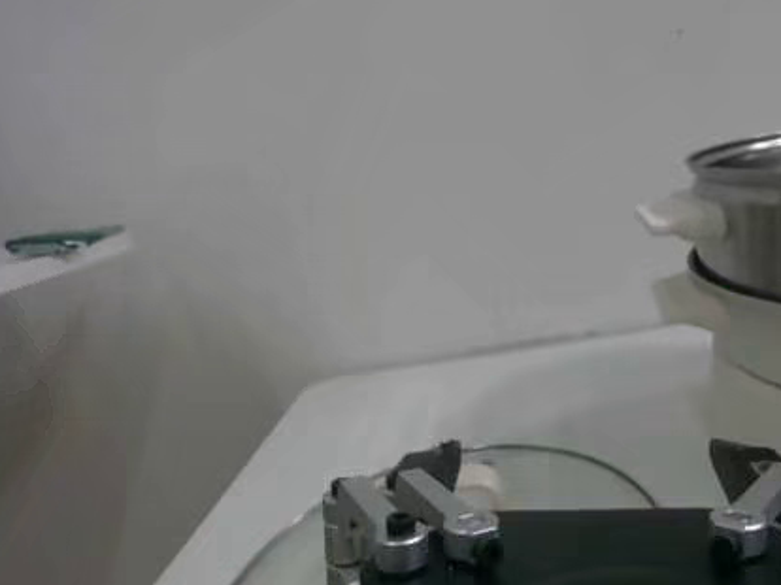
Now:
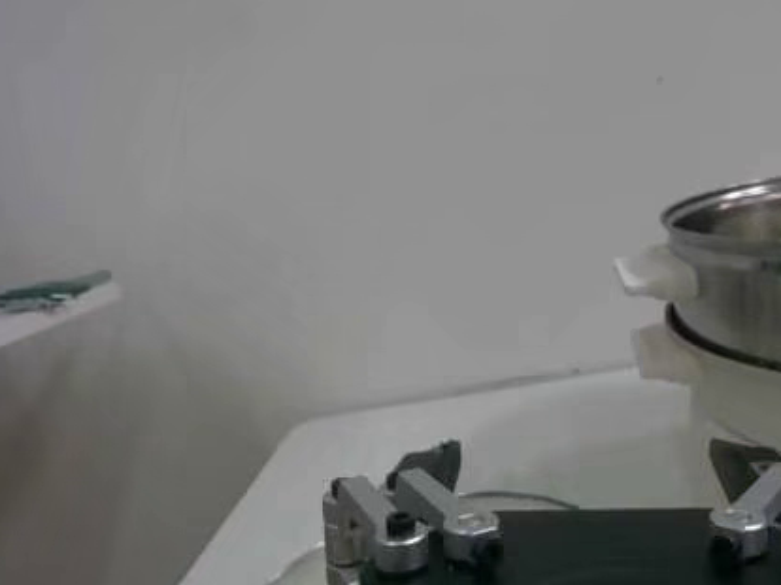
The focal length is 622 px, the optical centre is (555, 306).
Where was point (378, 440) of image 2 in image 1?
[392, 400]
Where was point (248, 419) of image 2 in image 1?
[262, 379]
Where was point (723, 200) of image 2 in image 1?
[749, 151]
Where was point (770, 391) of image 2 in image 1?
out of view
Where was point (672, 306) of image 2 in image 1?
[696, 254]
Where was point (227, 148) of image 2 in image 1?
[240, 102]
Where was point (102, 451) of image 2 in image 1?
[118, 410]
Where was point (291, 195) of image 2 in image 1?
[305, 151]
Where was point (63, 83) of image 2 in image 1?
[75, 35]
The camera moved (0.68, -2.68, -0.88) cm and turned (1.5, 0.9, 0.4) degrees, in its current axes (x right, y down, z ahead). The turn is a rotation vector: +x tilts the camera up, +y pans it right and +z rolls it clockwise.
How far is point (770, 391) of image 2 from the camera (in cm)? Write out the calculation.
Match in image 1: out of view, so can't triangulate
Depth by eye ~ 34.9 cm
